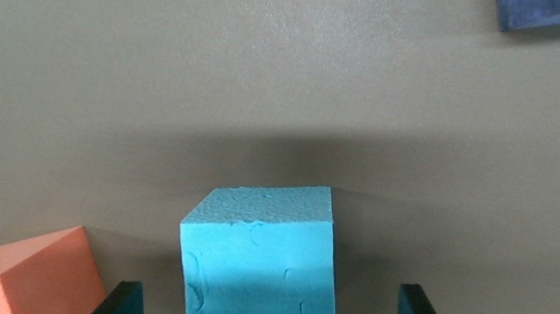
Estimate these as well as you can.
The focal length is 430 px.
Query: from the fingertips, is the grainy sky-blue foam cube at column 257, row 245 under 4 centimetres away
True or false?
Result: true
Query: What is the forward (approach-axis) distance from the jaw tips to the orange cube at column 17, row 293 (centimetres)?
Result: Close to 0.7 centimetres.
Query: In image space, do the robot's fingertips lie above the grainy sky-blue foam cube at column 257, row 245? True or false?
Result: False.
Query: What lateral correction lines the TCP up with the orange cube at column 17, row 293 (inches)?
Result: For the orange cube at column 17, row 293: 4.0 inches left.
